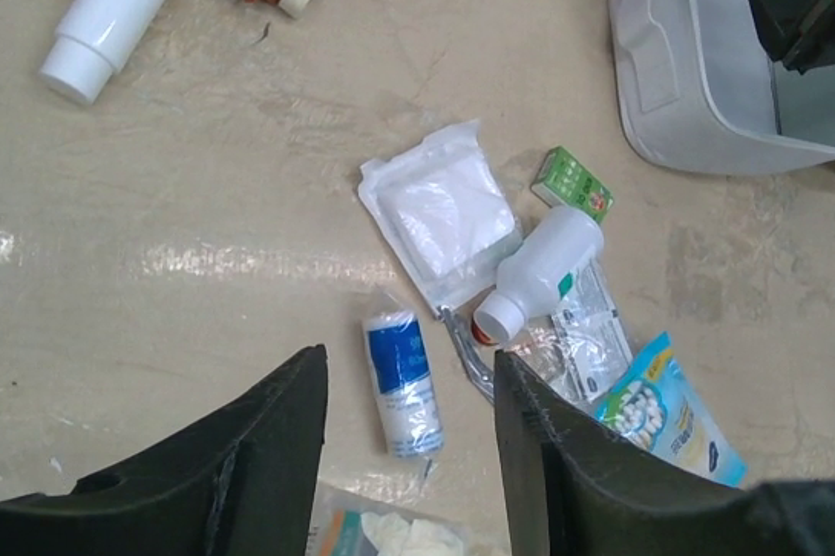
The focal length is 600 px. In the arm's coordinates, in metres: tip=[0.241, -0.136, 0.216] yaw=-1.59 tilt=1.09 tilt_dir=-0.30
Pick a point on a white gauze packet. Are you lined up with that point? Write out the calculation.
White gauze packet: at (437, 204)
Where the gripper would land, going straight down: (246, 366)
Error right in the image ≈ 0.102 m
Error up in the image ≈ 0.098 m
Image right, in the arm's axes = (cos(yaw), sin(yaw)) = (cos(-1.59), sin(-1.59)) = (-0.019, -1.000)
Image up, in the arm's axes = (-sin(yaw), cos(yaw)) = (1.000, -0.019)
Move = error right * image right + error up * image up = 0.102 * (-0.019, -1.000) + 0.098 * (1.000, -0.019) = (0.096, -0.104) m
Goal = tip + move = (0.241, -0.136) + (0.096, -0.104) = (0.337, -0.240) m
Length of the move = sqrt(0.096^2 + (-0.104)^2) = 0.142 m
Lined up (within 0.02 m)? 0.142 >= 0.02, so no
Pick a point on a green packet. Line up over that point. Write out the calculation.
Green packet: at (563, 181)
Where the gripper would land, going straight down: (246, 366)
Error right in the image ≈ 0.206 m
Error up in the image ≈ 0.131 m
Image right, in the arm's axes = (cos(yaw), sin(yaw)) = (cos(-1.59), sin(-1.59)) = (-0.019, -1.000)
Image up, in the arm's axes = (-sin(yaw), cos(yaw)) = (1.000, -0.019)
Move = error right * image right + error up * image up = 0.206 * (-0.019, -1.000) + 0.131 * (1.000, -0.019) = (0.127, -0.208) m
Goal = tip + move = (0.241, -0.136) + (0.127, -0.208) = (0.368, -0.344) m
Length of the move = sqrt(0.127^2 + (-0.208)^2) = 0.244 m
Lined up already (within 0.02 m)? 0.244 >= 0.02, so no
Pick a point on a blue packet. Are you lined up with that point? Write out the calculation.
Blue packet: at (654, 409)
Where the gripper would land, going straight down: (246, 366)
Error right in the image ≈ 0.290 m
Error up in the image ≈ -0.029 m
Image right, in the arm's axes = (cos(yaw), sin(yaw)) = (cos(-1.59), sin(-1.59)) = (-0.019, -1.000)
Image up, in the arm's axes = (-sin(yaw), cos(yaw)) = (1.000, -0.019)
Move = error right * image right + error up * image up = 0.290 * (-0.019, -1.000) + (-0.029) * (1.000, -0.019) = (-0.035, -0.289) m
Goal = tip + move = (0.241, -0.136) + (-0.035, -0.289) = (0.206, -0.425) m
Length of the move = sqrt((-0.035)^2 + (-0.289)^2) = 0.291 m
Lined up (within 0.02 m)? 0.291 >= 0.02, so no
